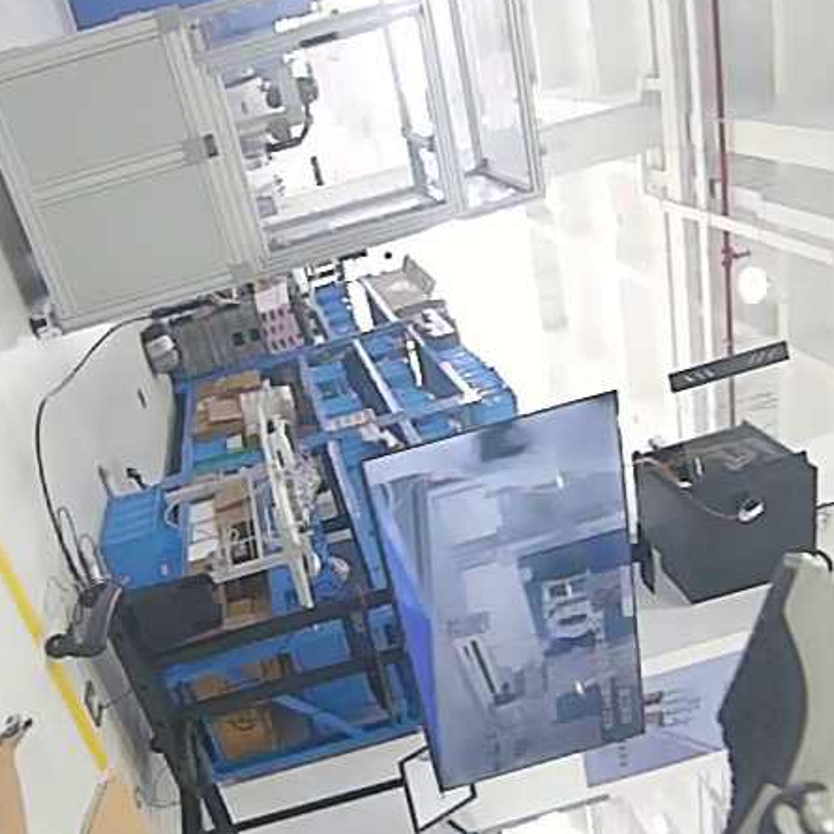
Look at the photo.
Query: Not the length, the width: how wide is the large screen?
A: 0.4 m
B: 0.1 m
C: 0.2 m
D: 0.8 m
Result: D
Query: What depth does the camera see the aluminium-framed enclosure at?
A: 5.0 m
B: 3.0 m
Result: B
